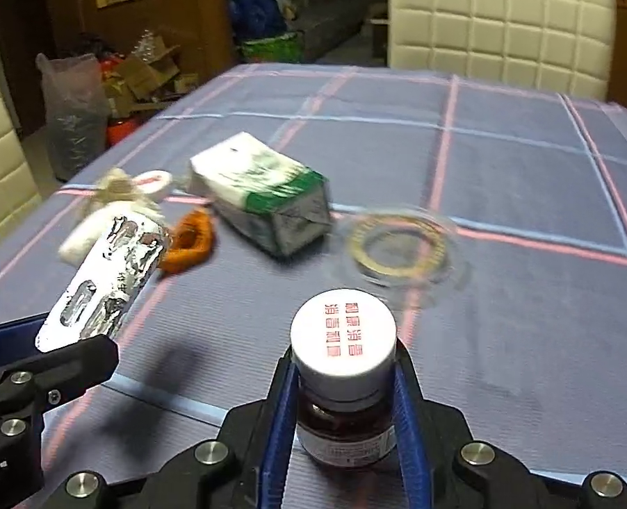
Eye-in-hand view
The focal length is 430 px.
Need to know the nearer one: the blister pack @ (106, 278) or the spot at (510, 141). the blister pack @ (106, 278)
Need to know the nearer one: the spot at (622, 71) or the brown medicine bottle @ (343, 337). the brown medicine bottle @ (343, 337)
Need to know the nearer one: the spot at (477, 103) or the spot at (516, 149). the spot at (516, 149)
